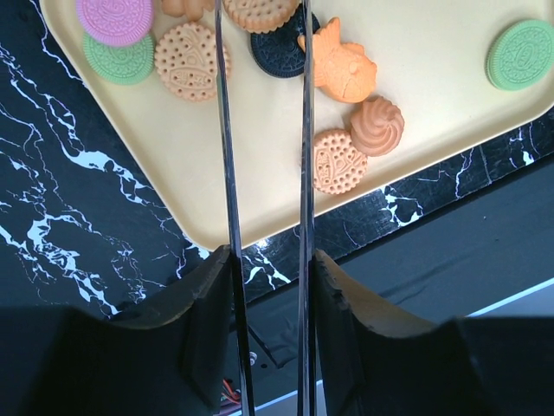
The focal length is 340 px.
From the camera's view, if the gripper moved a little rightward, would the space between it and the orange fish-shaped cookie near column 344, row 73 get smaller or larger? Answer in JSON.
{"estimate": "smaller"}

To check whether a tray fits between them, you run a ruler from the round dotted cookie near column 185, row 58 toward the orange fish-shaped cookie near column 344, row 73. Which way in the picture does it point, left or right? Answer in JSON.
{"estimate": "right"}

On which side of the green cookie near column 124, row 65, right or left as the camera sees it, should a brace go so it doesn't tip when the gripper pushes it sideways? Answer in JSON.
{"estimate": "left"}

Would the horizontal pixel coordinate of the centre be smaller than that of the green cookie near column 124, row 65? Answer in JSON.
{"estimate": "no"}

